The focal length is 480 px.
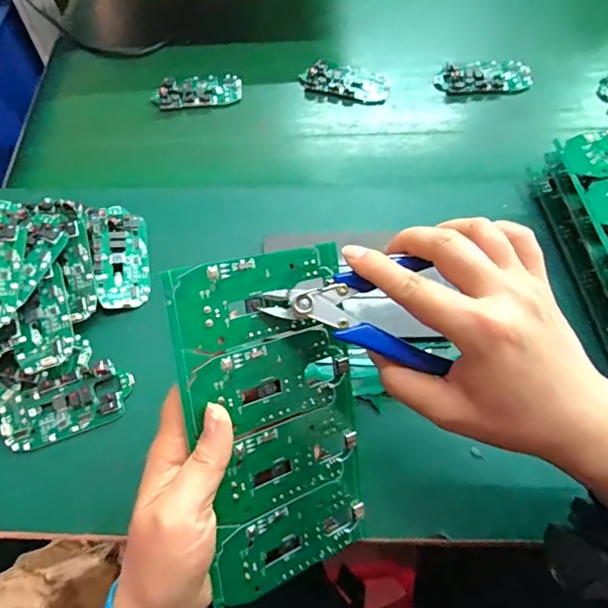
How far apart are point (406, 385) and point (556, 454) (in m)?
0.075

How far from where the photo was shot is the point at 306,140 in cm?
50.7

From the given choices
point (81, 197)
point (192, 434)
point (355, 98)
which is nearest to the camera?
point (192, 434)

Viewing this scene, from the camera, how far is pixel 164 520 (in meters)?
0.220

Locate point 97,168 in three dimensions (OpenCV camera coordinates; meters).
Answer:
(-0.213, -0.139, 0.481)

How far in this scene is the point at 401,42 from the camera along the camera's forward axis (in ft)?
2.246

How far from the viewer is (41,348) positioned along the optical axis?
1.151ft

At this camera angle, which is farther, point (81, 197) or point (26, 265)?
point (81, 197)

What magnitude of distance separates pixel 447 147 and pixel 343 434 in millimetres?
323

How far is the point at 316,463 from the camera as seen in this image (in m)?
0.292

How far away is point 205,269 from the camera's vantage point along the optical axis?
0.241 meters

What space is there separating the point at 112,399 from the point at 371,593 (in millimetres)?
362

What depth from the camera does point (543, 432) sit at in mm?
235

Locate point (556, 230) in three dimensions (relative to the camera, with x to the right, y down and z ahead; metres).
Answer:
(0.216, -0.064, 0.436)

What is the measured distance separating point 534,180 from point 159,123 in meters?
0.377

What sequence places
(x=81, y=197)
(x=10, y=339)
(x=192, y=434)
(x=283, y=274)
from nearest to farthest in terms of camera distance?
(x=192, y=434) → (x=283, y=274) → (x=10, y=339) → (x=81, y=197)

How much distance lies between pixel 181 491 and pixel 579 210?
360 mm

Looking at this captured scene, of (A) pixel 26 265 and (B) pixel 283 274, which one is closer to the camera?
(B) pixel 283 274

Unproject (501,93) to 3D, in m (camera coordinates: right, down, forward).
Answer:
(0.206, -0.223, 0.524)

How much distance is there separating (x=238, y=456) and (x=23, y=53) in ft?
2.552

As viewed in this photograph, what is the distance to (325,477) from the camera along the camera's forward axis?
297mm

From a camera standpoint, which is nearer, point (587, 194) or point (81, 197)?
point (587, 194)

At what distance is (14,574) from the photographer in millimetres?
433
